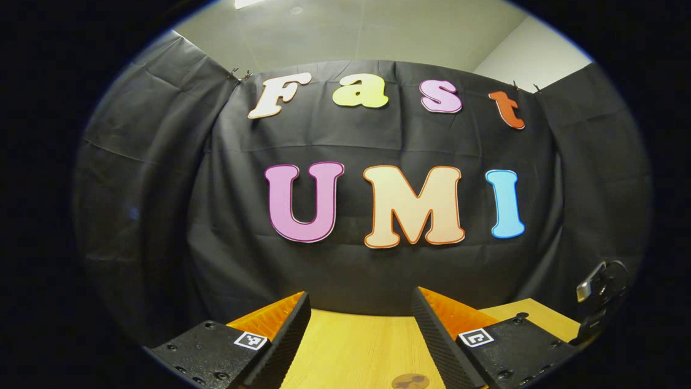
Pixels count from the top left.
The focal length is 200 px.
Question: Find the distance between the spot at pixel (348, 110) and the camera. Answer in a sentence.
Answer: The spot at pixel (348, 110) sits 67.7 centimeters from the camera.

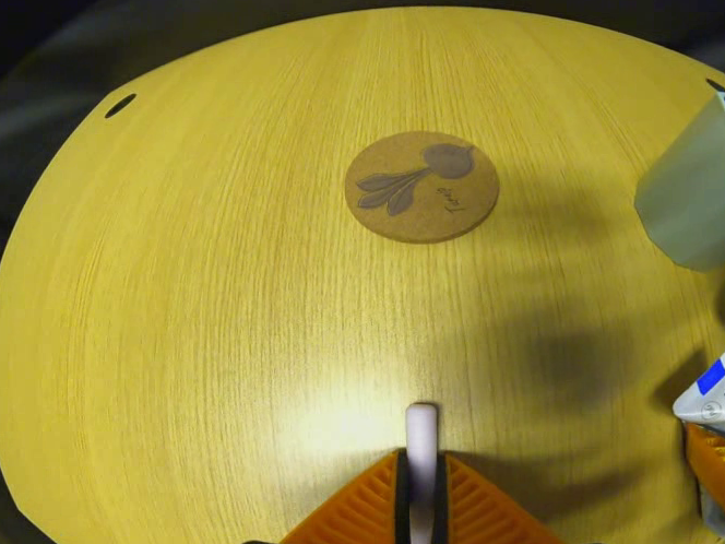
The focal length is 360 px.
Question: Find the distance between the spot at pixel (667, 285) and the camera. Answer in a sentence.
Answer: The spot at pixel (667, 285) sits 14.2 centimeters from the camera.

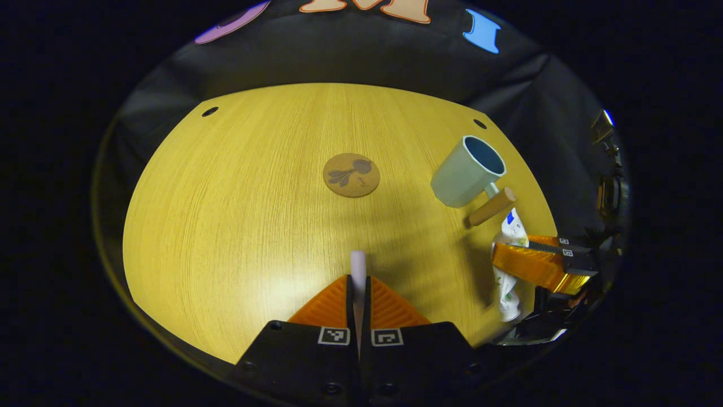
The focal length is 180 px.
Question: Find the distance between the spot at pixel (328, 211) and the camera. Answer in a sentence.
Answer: The spot at pixel (328, 211) sits 21.8 centimeters from the camera.

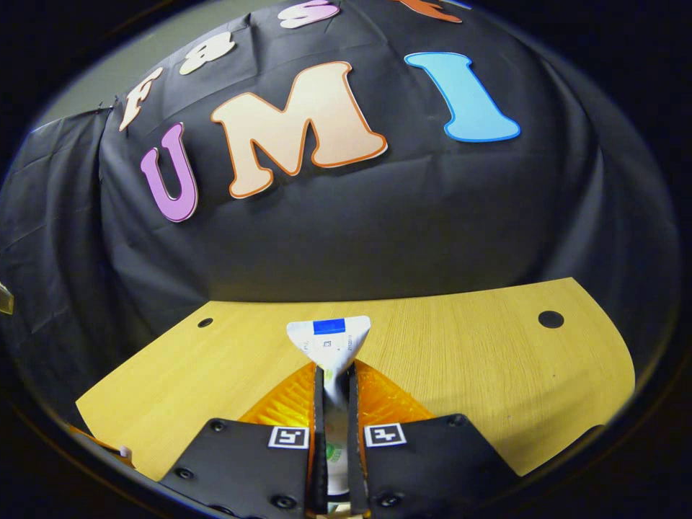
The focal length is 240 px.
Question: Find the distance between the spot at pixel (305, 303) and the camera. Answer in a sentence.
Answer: The spot at pixel (305, 303) sits 55.1 centimeters from the camera.

